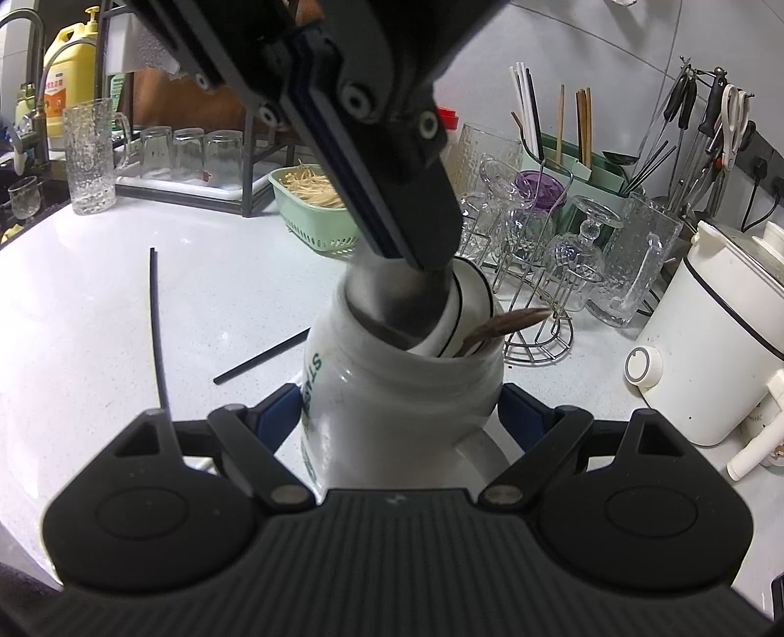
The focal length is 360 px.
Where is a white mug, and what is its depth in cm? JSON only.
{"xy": [387, 416], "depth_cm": 10.3}
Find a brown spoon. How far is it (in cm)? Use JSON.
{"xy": [513, 321], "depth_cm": 11.0}
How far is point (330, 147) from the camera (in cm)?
6.2
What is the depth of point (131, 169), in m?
0.42
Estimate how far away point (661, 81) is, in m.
0.36
